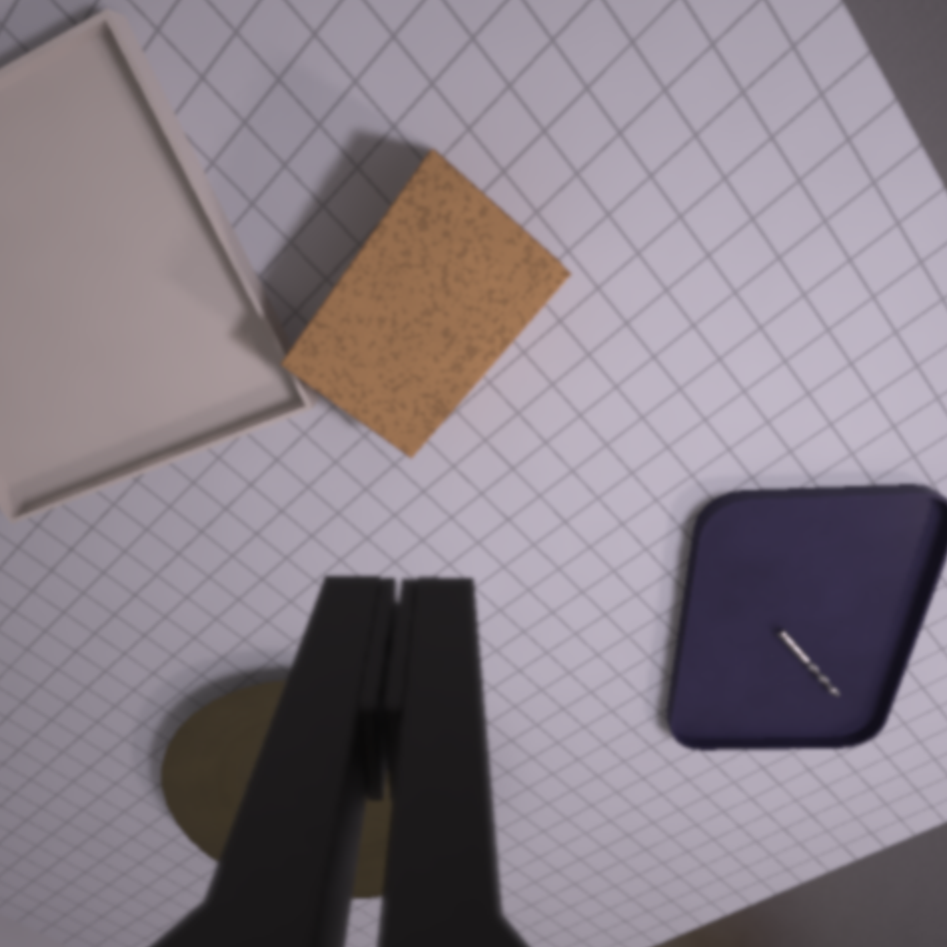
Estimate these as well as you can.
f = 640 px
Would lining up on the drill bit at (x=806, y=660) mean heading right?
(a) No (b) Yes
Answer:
b
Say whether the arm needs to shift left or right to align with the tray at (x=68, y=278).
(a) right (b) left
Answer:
b
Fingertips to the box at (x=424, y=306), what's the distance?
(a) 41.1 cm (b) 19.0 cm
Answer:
b
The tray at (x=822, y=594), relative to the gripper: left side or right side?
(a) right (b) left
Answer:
a
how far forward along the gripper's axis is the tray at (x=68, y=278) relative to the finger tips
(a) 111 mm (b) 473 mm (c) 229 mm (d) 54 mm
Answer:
c
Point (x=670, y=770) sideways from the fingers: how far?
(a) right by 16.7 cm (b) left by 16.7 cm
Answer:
a
